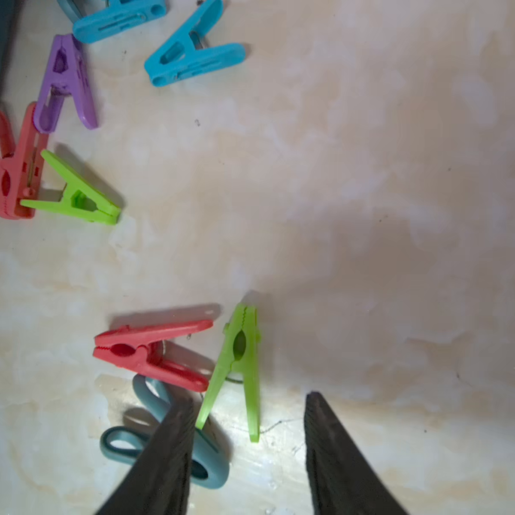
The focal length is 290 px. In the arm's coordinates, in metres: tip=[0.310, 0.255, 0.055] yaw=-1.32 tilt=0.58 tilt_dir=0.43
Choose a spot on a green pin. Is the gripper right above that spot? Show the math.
Green pin: pixel (239, 357)
Spot straight below the gripper: (264, 374)
Offset right in the picture ≈ -0.011 m
Offset up in the picture ≈ 0.010 m
Picture right, in the arm's axes = (cos(yaw), sin(yaw)) = (cos(-1.32), sin(-1.32)) = (0.248, -0.969)
Picture up, in the arm's axes = (-sin(yaw), cos(yaw)) = (0.969, 0.248)
Move = offset right × picture right + offset up × picture up = -0.011 × (0.248, -0.969) + 0.010 × (0.969, 0.248) = (0.007, 0.013) m
New position = tip + move = (0.310, 0.255) + (0.007, 0.013) = (0.317, 0.268) m
Length of the move = √(0.007² + 0.013²) = 0.015 m
Lined up (within 0.02 m)? 0.015 < 0.02, so yes
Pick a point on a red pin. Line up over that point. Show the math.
Red pin: pixel (154, 353)
Spot straight below the gripper: (264, 374)
Offset right in the picture ≈ -0.053 m
Offset up in the picture ≈ 0.010 m
Picture right, in the arm's axes = (cos(yaw), sin(yaw)) = (cos(-1.32), sin(-1.32)) = (0.248, -0.969)
Picture up, in the arm's axes = (-sin(yaw), cos(yaw)) = (0.969, 0.248)
Move = offset right × picture right + offset up × picture up = -0.053 × (0.248, -0.969) + 0.010 × (0.969, 0.248) = (-0.003, 0.054) m
New position = tip + move = (0.310, 0.255) + (-0.003, 0.054) = (0.307, 0.309) m
Length of the move = √((-0.003)² + 0.054²) = 0.054 m
Lined up before the move (within 0.02 m)? 0.054 ≥ 0.02, so no
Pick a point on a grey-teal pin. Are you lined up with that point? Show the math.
Grey-teal pin: pixel (120, 442)
Spot straight below the gripper: (264, 374)
Offset right in the picture ≈ -0.071 m
Offset up in the picture ≈ -0.032 m
Picture right, in the arm's axes = (cos(yaw), sin(yaw)) = (cos(-1.32), sin(-1.32)) = (0.248, -0.969)
Picture up, in the arm's axes = (-sin(yaw), cos(yaw)) = (0.969, 0.248)
Move = offset right × picture right + offset up × picture up = -0.071 × (0.248, -0.969) + (-0.032) × (0.969, 0.248) = (-0.049, 0.061) m
New position = tip + move = (0.310, 0.255) + (-0.049, 0.061) = (0.261, 0.316) m
Length of the move = √((-0.049)² + 0.061²) = 0.078 m
Lined up (within 0.02 m)? 0.078 ≥ 0.02, so no
